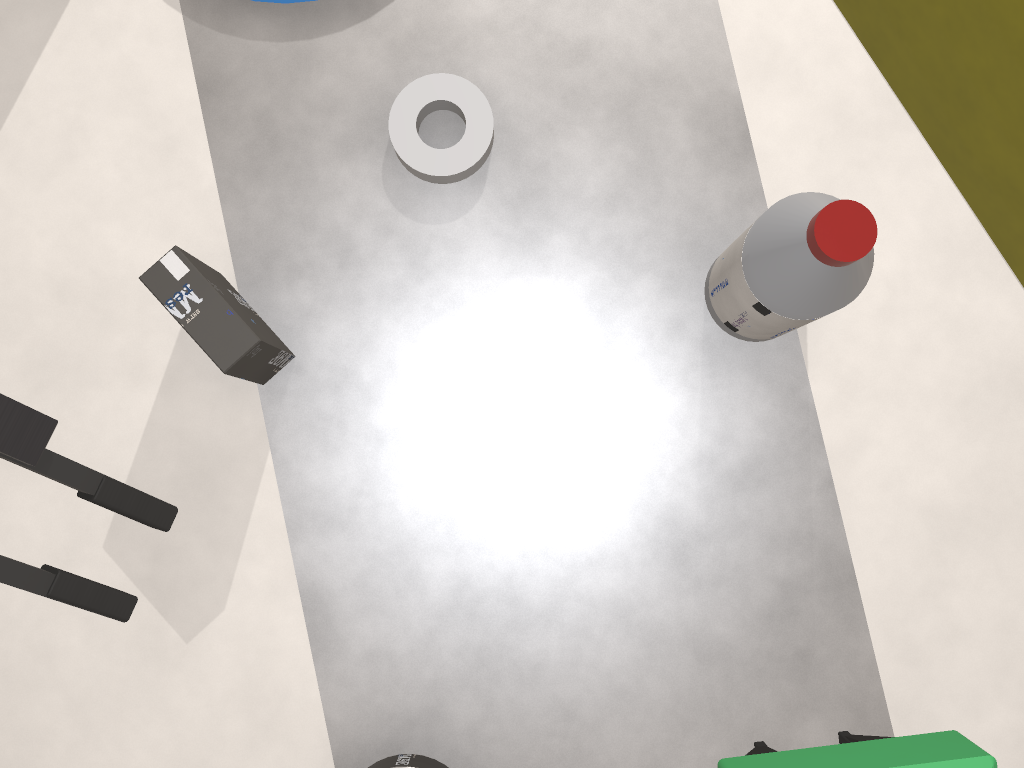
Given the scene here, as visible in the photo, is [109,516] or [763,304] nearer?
[763,304]

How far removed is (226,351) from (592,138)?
0.903 feet

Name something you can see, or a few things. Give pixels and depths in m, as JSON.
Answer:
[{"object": "bottle", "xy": [792, 266], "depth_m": 0.520}]

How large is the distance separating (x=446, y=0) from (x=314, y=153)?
0.13 meters

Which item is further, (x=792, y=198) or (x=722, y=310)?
(x=722, y=310)

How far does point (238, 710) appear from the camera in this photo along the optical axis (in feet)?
2.14

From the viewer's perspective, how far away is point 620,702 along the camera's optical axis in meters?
0.65

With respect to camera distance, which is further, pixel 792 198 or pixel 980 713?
pixel 980 713

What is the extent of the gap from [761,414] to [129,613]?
0.40 metres

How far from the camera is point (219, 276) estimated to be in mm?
647

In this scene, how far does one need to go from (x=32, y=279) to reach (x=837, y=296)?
499 mm

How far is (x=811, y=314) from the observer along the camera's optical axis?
1.774 ft

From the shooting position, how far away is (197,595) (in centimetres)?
65.6

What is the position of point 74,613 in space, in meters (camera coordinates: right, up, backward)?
(-0.278, -0.146, -0.655)

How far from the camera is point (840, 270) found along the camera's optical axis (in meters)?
0.51

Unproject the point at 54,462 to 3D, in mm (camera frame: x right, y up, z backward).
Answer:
(-180, -31, -406)

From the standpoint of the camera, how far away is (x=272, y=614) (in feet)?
2.15

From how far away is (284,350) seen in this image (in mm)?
636
